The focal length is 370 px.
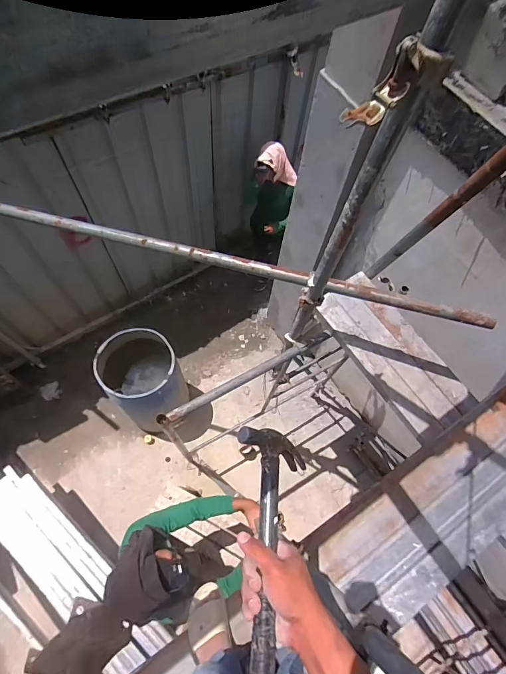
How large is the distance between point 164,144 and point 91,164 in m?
0.491

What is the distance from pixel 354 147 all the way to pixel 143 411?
221.1cm

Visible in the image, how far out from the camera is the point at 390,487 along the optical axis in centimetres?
129.6

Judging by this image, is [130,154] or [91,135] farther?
[130,154]

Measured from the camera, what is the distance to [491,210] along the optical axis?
137.5cm

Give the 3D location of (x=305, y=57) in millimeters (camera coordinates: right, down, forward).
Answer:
(327, -1732, 2295)

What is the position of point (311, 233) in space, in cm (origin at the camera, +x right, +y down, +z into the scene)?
(36.8, -65.2, 232.6)

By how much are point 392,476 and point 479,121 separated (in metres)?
1.256

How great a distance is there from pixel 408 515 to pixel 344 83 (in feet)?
5.553

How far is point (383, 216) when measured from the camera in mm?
1912

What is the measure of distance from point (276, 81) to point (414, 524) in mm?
2631

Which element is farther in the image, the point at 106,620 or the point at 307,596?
the point at 106,620

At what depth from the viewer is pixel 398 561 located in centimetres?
123.0

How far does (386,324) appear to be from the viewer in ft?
5.320

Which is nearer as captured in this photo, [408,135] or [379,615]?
[379,615]

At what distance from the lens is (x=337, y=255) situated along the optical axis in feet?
3.339

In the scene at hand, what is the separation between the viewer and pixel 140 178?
2.639 metres

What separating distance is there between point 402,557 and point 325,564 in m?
0.261

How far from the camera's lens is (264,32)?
213.7cm

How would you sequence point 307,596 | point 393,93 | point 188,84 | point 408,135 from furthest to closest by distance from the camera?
1. point 188,84
2. point 408,135
3. point 393,93
4. point 307,596

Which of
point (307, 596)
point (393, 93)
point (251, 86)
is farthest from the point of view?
point (251, 86)

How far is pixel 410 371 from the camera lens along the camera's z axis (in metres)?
1.525

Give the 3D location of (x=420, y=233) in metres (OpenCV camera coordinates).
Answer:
(0.590, -0.363, 1.306)
